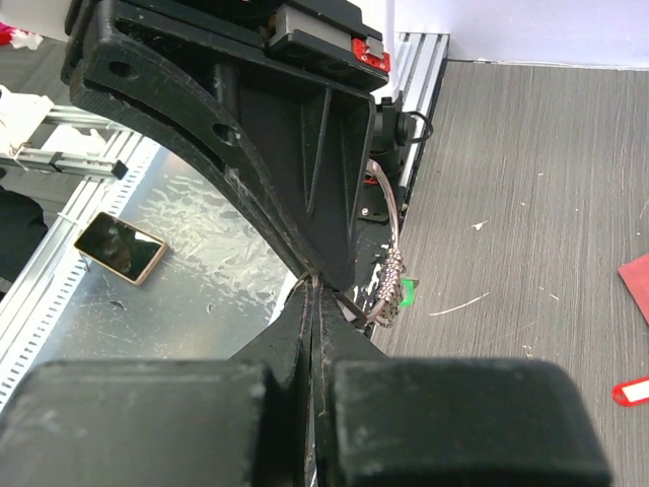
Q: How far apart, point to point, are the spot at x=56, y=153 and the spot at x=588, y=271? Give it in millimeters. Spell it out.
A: nine hundred two millimetres
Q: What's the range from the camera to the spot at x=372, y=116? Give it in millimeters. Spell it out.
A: one hundred fifty-nine millimetres
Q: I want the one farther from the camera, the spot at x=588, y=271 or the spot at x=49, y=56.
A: the spot at x=49, y=56
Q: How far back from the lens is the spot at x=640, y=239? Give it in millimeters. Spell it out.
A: four hundred eighty-seven millimetres
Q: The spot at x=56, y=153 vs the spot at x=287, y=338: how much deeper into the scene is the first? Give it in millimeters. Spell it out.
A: six hundred sixty-two millimetres
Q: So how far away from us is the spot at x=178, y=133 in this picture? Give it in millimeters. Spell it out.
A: one hundred thirty-three millimetres
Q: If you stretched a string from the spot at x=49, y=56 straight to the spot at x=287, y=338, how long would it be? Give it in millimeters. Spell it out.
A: two thousand eight hundred twenty-one millimetres
